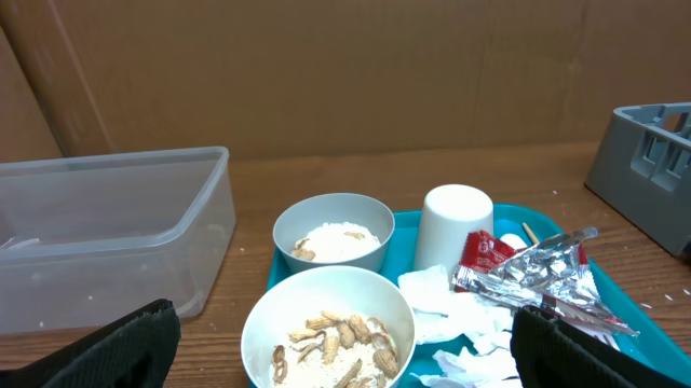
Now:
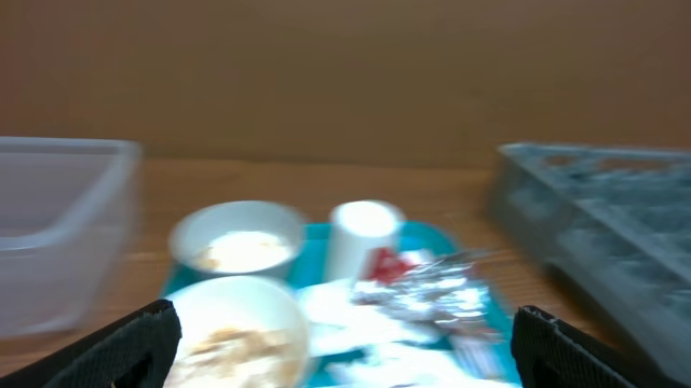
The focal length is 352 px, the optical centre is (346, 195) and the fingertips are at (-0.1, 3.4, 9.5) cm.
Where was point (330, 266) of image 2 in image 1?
[424, 253]
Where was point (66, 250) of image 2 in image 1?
[187, 246]
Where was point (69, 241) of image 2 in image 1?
[186, 239]
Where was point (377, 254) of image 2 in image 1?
[474, 239]
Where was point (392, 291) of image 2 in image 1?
[493, 277]
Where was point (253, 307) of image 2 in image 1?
[351, 295]
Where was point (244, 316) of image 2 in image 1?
[344, 303]
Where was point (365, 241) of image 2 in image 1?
[461, 226]
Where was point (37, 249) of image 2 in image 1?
[163, 246]
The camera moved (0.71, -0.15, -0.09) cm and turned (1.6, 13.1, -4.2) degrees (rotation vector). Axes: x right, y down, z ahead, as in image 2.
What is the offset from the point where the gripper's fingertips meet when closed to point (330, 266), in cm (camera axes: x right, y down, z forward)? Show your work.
Match in image 1: (424, 253)
Lens distortion: small
Without the rotation = (424, 253) rotated by (-1.6, -13.1, 4.2) degrees = (338, 264)
Shift in x = 338 - 330 = 8 px, too small to triangulate
Estimated depth ≈ 32.5 cm
Right of the camera = (x - centre x) · depth / focal length = (330 - 346) · 32.5 / 352 = -1.5 cm
Down from the camera = (y - centre y) · depth / focal length = (266 - 195) · 32.5 / 352 = 6.6 cm
Offset = (right, down, depth) - fingertips = (-1.5, 6.6, 32.5) - (-0.1, 3.4, 9.5) = (-1.4, 3.2, 23.0) cm
Is that point where the fingertips would close? no
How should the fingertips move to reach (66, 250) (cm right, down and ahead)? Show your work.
Match in image 1: (187, 246)
Lens distortion: small
Without the rotation = (187, 246) rotated by (-1.6, -13.1, 4.2) degrees = (71, 248)
Shift in x = 71 - 66 = 5 px, too small to triangulate
Estimated depth ≈ 24.3 cm
Right of the camera ≈ -19.6 cm
Down from the camera ≈ 3.9 cm
Offset = (right, down, depth) - fingertips = (-19.6, 3.9, 24.3) - (-0.1, 3.4, 9.5) = (-19.5, 0.5, 14.8) cm
Is that point where the fingertips would close? no
